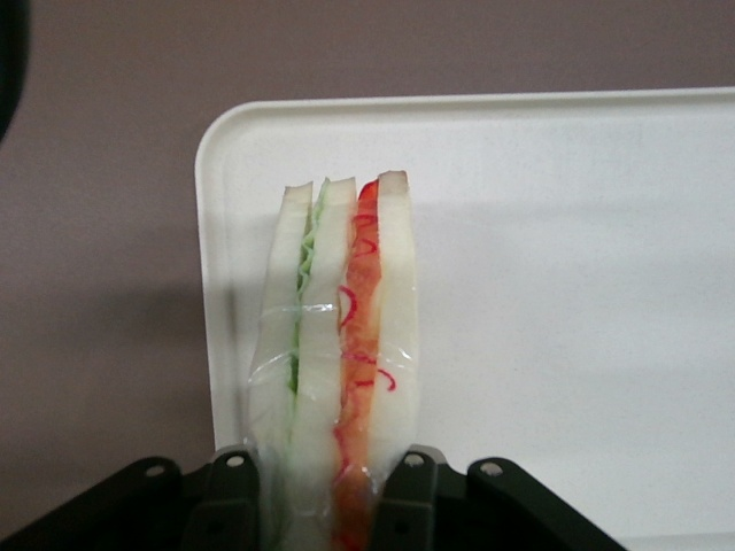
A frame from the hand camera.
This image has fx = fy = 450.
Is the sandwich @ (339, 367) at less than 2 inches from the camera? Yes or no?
no

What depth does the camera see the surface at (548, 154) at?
23.6 centimeters

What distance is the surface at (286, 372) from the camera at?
13.5 centimeters

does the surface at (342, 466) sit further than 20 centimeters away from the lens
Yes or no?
no

